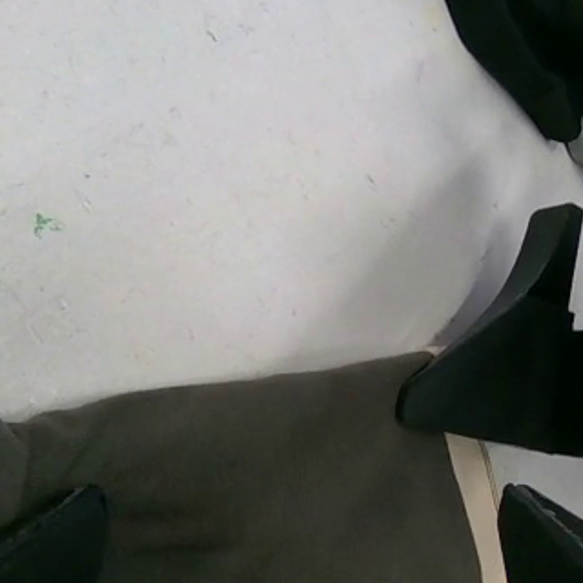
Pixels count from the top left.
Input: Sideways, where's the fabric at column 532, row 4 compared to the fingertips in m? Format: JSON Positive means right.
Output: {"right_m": 0.103}
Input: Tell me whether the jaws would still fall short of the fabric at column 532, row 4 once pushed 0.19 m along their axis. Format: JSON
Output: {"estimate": true}
